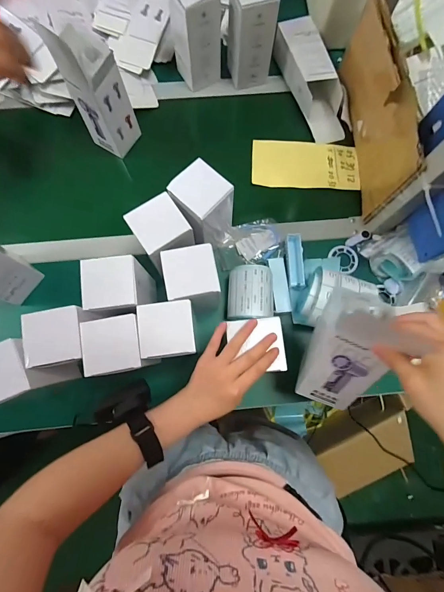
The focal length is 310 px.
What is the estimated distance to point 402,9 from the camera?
61.6cm

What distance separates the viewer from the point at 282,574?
0.205 meters

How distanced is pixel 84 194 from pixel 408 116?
877mm

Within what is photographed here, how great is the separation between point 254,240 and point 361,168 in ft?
0.870

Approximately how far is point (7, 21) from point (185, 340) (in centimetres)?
70.6

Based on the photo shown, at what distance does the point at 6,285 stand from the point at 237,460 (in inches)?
17.69

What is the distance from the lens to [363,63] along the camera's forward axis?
1.882 ft

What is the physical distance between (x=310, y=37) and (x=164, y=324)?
25.83 inches

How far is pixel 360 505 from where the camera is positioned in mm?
1221

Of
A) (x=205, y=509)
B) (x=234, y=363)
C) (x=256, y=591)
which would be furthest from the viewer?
(x=234, y=363)

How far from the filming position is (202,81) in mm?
670

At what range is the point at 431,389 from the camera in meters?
0.273

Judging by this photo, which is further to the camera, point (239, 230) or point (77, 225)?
point (77, 225)

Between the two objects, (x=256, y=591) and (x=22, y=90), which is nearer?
(x=256, y=591)

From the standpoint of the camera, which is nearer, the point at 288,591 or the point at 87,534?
the point at 288,591

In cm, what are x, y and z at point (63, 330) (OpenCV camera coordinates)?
(-20.5, 4.5, 40.4)

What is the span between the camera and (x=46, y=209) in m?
0.927

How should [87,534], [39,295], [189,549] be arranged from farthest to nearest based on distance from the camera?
[39,295], [87,534], [189,549]

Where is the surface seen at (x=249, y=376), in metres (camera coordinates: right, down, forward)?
(0.034, 0.100, 0.389)

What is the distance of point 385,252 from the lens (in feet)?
1.815

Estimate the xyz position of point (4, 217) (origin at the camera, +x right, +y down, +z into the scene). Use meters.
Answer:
(-0.594, -0.216, 0.857)

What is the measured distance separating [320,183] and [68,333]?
539mm

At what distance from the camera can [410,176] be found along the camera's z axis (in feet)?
1.546
